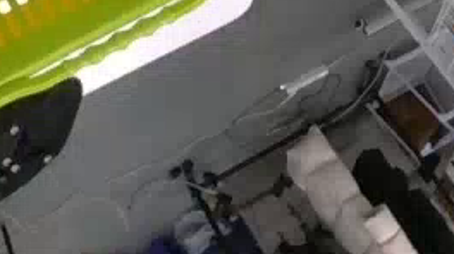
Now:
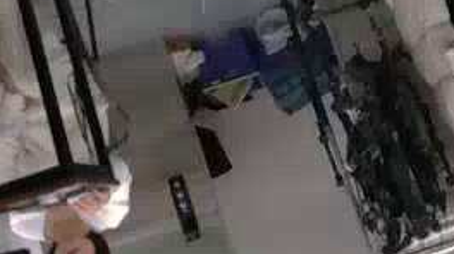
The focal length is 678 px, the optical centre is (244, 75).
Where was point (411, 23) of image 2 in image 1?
[326, 201]
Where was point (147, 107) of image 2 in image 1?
out of view
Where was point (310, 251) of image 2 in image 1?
out of view
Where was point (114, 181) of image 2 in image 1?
out of view
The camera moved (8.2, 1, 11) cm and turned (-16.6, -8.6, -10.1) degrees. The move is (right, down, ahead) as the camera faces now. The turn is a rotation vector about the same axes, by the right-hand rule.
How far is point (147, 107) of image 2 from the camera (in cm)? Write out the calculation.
Same point in image 1: out of view, so can't triangulate
Depth ≈ 380.8 cm
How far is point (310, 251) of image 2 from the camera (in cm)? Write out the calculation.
Same point in image 1: out of view, so can't triangulate
Depth ≈ 474.6 cm
